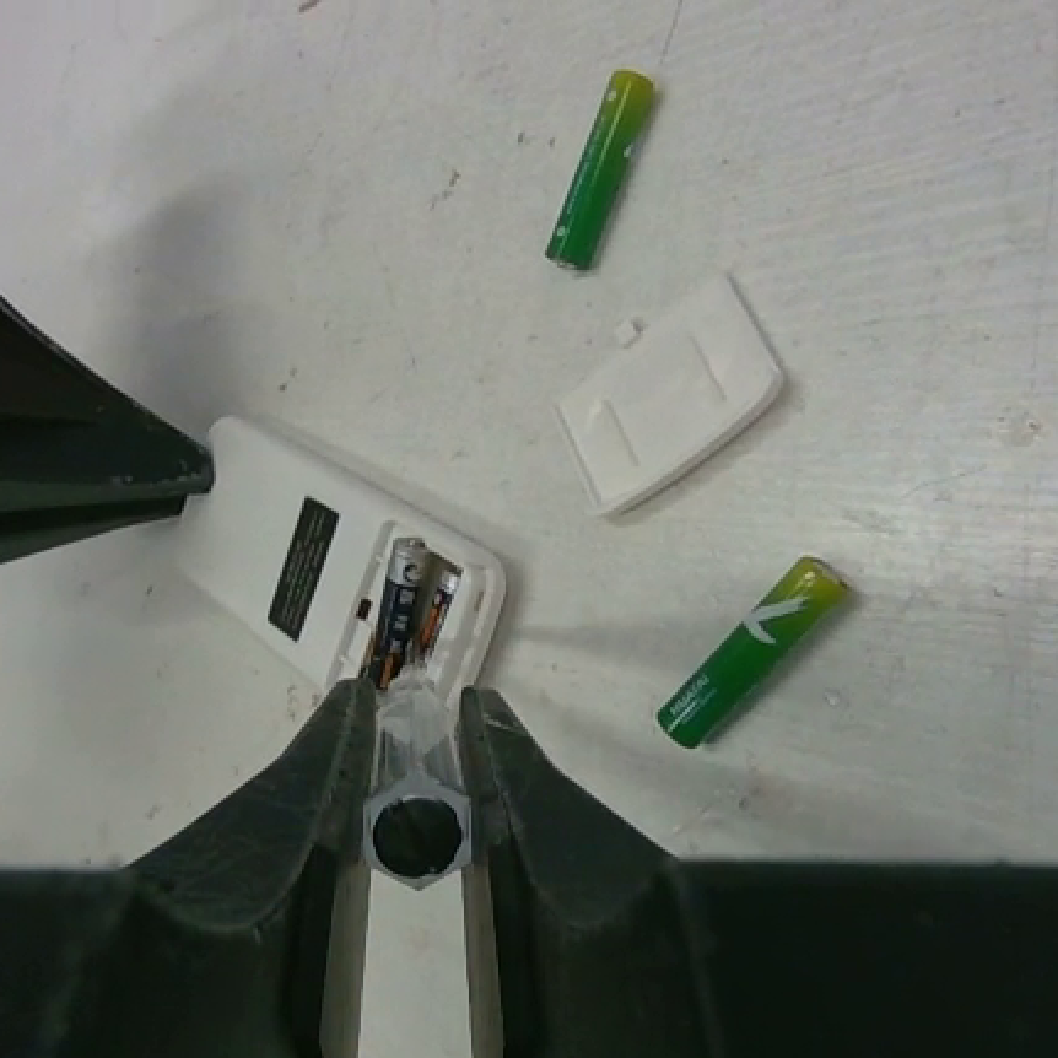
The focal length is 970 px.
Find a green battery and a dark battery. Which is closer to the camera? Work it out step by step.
Green battery: at (813, 590), depth ~ 17.0 cm
Dark battery: at (408, 553), depth ~ 24.1 cm
Depths: 17.0 < 24.1
Answer: green battery
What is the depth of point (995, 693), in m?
0.155
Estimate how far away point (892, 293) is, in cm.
17.4
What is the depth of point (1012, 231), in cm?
16.0
